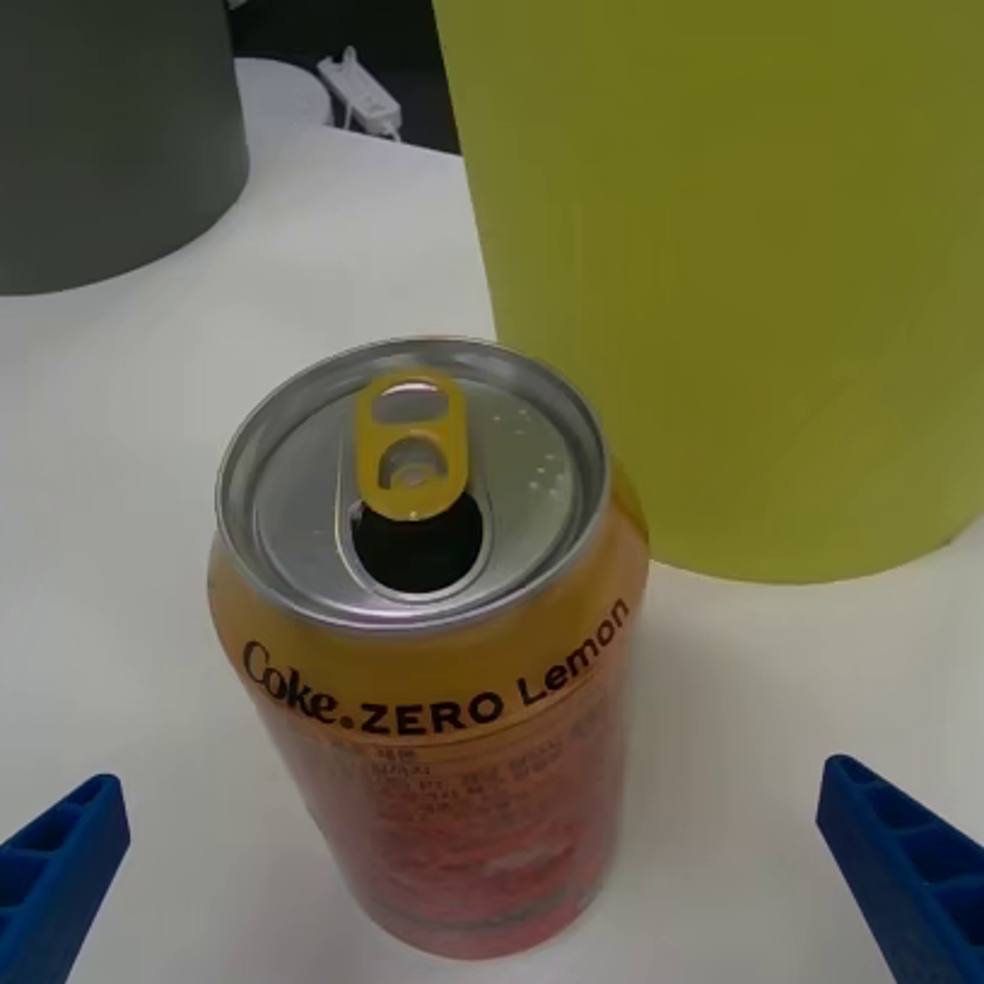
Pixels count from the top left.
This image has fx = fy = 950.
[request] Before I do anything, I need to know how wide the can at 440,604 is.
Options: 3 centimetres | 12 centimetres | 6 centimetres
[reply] 6 centimetres
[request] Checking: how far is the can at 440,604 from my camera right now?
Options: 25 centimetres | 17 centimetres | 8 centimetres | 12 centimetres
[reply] 12 centimetres
